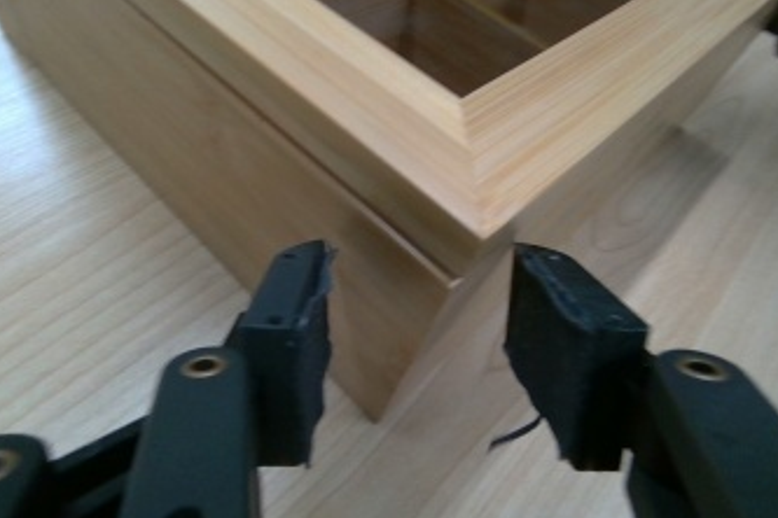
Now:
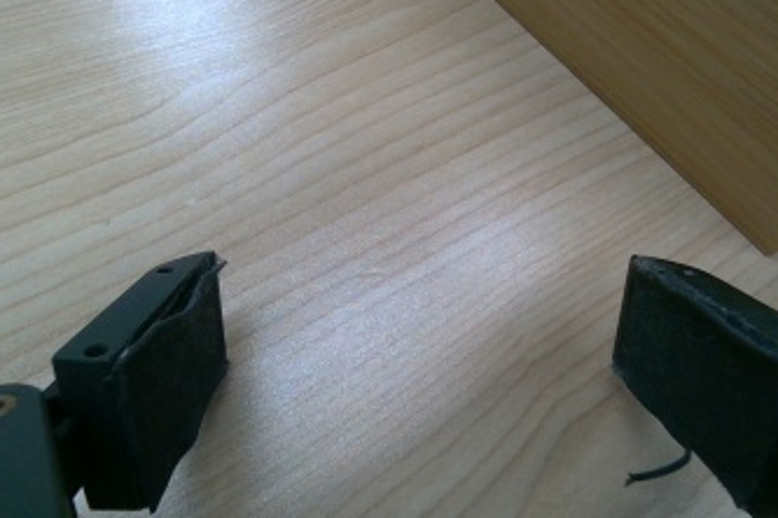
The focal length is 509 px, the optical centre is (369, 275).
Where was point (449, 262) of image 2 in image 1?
hidden
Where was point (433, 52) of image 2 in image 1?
[104, 264]
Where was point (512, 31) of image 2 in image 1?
[182, 231]
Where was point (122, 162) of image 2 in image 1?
out of view
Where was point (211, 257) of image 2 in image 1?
on the gripper
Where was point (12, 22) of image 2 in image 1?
out of view
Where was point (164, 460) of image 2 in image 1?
on the gripper
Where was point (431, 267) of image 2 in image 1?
hidden
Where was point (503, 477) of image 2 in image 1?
out of view
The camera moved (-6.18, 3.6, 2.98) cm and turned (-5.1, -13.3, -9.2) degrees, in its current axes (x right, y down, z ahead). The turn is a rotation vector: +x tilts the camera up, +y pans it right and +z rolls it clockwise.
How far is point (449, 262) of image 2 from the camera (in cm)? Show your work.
Same point in image 1: hidden, so can't triangulate
Depth ≈ 11.7 cm
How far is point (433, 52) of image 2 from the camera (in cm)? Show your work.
Same point in image 1: (104, 264)
Lens distortion: small
With the camera's turn undone = (104, 264) rotated by (5.1, 13.3, 9.2) degrees = (246, 191)
Disparity in x = 246 - 433 = -187 px
Pixels from centre = 246 - 369 = -123 px
Depth = (focal length × move right - pixels from centre × move ahead) / disparity = (509 × (-6.18) - (-123) × 2.98) / (-187) = (-3145.62 - (-366.54)) / (-187) = -2779.08 / (-187) = 14.9 cm
